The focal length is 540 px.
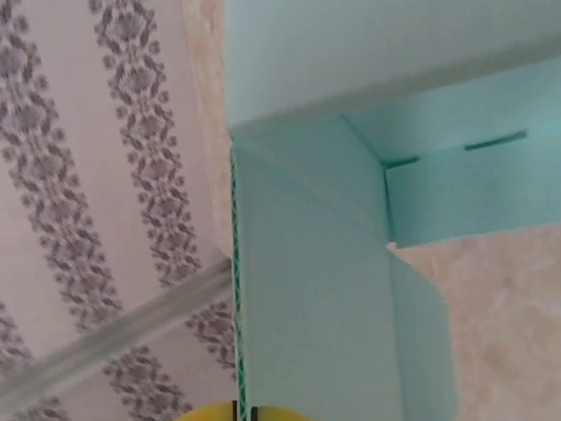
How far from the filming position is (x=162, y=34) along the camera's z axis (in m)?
0.601

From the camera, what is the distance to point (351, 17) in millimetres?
105

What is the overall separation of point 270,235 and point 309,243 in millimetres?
22

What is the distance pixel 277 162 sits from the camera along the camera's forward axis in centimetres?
13.4

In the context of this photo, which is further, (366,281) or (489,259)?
(489,259)

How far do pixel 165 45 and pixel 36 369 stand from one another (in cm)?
44.9

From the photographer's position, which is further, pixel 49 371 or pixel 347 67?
pixel 49 371

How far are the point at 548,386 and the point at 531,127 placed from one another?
0.896ft

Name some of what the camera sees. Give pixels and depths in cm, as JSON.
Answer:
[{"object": "pale teal paper box", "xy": [432, 30], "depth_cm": 9.7}]

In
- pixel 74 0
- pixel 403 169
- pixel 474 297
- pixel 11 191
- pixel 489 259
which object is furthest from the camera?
pixel 11 191

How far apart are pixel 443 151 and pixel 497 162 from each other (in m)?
0.021

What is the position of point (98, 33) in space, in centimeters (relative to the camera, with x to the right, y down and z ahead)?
(-19.0, -18.4, 55.4)

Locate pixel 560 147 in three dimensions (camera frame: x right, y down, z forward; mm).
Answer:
(105, -23, 209)

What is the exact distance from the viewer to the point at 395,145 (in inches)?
8.58

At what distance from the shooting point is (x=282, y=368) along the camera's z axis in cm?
11.7

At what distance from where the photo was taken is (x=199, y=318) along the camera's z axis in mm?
776

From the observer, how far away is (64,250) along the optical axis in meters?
0.642

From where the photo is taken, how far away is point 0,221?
0.574m
